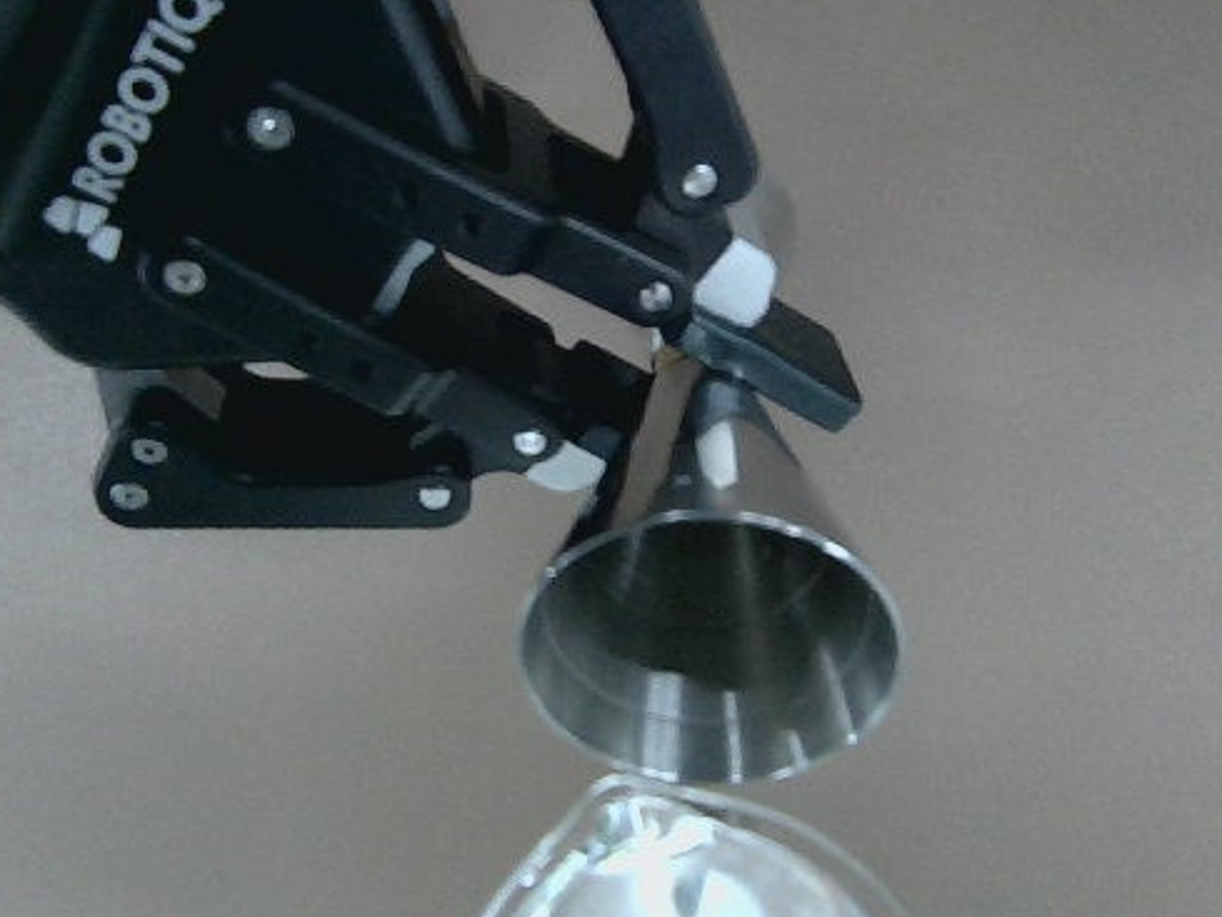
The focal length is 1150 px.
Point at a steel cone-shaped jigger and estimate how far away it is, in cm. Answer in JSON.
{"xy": [708, 628], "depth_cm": 16.8}
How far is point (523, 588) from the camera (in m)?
0.41
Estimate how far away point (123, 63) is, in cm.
13.9
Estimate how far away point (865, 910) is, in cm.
41.5
